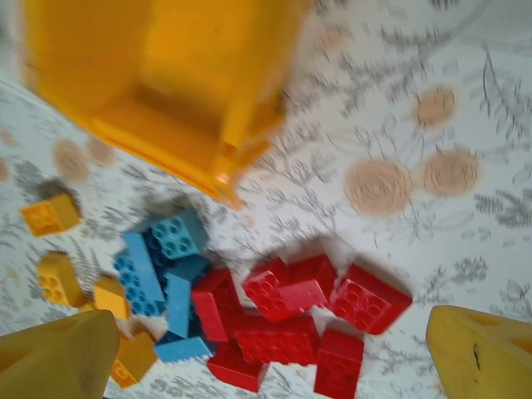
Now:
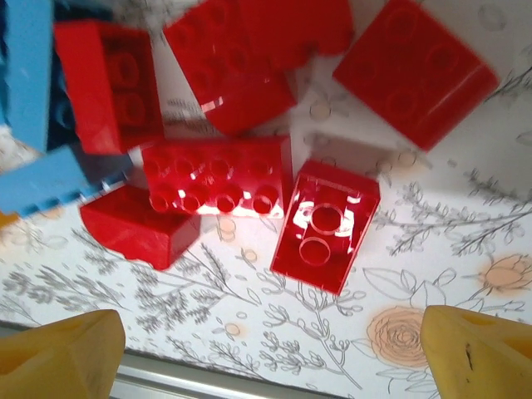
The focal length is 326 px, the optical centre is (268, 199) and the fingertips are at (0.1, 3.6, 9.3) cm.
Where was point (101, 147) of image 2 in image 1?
[216, 337]
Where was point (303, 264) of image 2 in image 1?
[331, 389]
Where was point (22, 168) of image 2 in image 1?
[173, 342]
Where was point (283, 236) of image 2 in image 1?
[317, 377]
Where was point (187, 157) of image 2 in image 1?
[260, 338]
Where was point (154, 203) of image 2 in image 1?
[245, 358]
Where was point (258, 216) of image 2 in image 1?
[301, 366]
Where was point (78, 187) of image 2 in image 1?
[205, 354]
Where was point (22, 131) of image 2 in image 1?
[173, 327]
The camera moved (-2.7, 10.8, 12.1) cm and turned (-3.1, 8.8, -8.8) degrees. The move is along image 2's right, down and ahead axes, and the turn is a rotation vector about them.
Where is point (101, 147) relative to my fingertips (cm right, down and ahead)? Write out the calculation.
In image 1: (216, 337)
Lens distortion: small
Corrected for the turn = (216, 337) rotated by (3.1, -8.8, 8.8) degrees = (145, 308)
Shift in y = 308 - 147 = 161 px
Pixels from centre = 308 - 199 = 109 px
Depth = (focal length * move down - pixels from centre * move ahead) / shift = (326 * 10.8 - 109 * 12.1) / 161 = (3520.8 - 1318.9) / 161 = 2201.9 / 161 = 13.7 cm
Right of the camera = (x - centre x) * depth / focal length = (101 - 268) * 13.7 / 326 = -7.0 cm
Down from the camera = (y - centre y) * depth / focal length = (147 - 199) * 13.7 / 326 = -2.2 cm
Offset = (right, down, depth) - fingertips = (-7.0, -2.2, 13.7) - (0.1, 3.6, 9.3) = (-7.1, -5.8, 4.4) cm
Would closing now pinch that exact spot? no
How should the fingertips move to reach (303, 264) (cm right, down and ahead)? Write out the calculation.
In image 1: (331, 389)
Lens distortion: small
Corrected for the turn = (331, 389) rotated by (3.1, -8.8, 8.8) degrees = (252, 368)
Shift in y = 368 - 264 = 104 px
Pixels from centre = 368 - 199 = 169 px
Depth = (focal length * move down - pixels from centre * move ahead) / shift = (326 * 10.8 - 169 * 12.1) / 104 = (3520.8 - 2044.9) / 104 = 1475.9 / 104 = 14.2 cm
Right of the camera = (x - centre x) * depth / focal length = (303 - 268) * 14.2 / 326 = 1.5 cm
Down from the camera = (y - centre y) * depth / focal length = (264 - 199) * 14.2 / 326 = 2.8 cm
Offset = (right, down, depth) - fingertips = (1.5, 2.8, 14.2) - (0.1, 3.6, 9.3) = (1.4, -0.8, 4.9) cm
Would closing now pinch that exact spot? no
